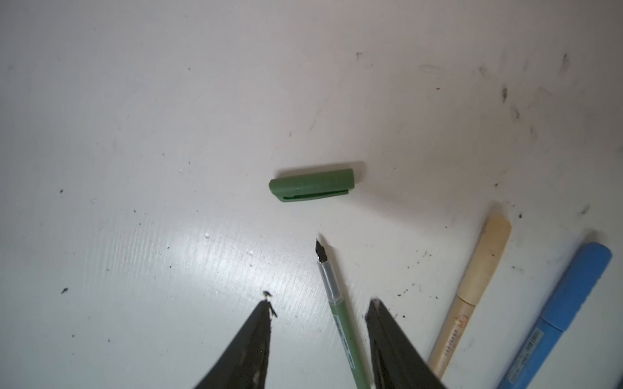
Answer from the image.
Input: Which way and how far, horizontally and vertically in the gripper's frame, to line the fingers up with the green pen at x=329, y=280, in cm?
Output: right: 1 / down: 4
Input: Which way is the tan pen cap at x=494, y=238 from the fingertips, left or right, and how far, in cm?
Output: right: 11
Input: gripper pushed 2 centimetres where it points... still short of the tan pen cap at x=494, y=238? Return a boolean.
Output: True
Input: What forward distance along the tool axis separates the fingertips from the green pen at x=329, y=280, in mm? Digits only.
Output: 55
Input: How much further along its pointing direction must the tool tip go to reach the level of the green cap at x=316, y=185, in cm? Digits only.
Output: 7
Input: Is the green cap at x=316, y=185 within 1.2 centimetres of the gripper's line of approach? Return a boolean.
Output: False
